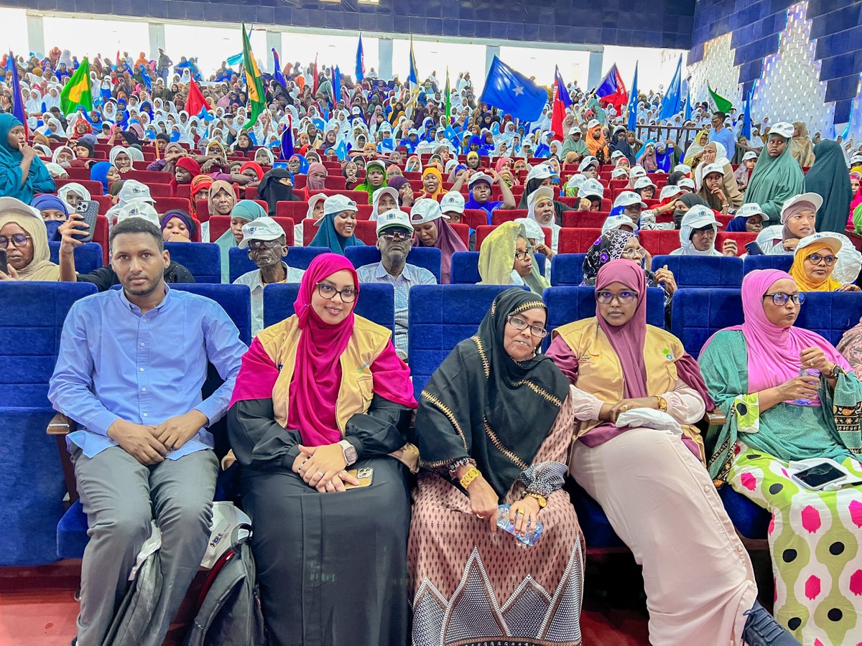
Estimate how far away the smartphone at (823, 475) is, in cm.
180.6
